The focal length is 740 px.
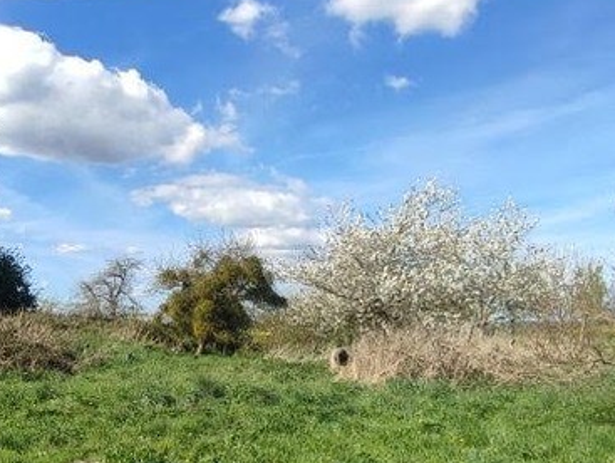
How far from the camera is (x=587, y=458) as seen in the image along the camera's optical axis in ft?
29.2

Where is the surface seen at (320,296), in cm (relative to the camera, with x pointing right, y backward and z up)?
(33, -2483, -221)

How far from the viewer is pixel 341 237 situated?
25.2m

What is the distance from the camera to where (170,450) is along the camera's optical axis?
8.46 meters

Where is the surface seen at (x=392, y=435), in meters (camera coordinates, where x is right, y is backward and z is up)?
(1.10, -10.15, -2.78)

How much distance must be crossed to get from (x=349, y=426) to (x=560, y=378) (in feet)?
22.0

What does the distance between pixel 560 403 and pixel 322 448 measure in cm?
548

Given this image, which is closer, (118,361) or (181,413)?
(181,413)

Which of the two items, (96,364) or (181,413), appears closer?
(181,413)

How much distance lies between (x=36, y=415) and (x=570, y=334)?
8.80m

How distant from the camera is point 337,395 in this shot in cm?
1427

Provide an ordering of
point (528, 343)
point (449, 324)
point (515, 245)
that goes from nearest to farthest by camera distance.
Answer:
point (528, 343) < point (449, 324) < point (515, 245)

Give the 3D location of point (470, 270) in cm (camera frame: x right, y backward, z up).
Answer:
(504, -2451, -133)

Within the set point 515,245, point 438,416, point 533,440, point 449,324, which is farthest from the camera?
point 515,245

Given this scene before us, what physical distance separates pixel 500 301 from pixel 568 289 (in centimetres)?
1172

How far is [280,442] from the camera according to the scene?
9.37 meters

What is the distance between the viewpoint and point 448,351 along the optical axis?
17.4 meters

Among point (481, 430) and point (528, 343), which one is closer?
point (481, 430)

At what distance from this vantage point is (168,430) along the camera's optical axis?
9.79 m

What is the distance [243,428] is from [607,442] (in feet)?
15.3

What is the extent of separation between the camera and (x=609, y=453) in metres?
9.28

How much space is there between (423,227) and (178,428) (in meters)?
16.5

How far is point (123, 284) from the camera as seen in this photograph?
94.2 feet
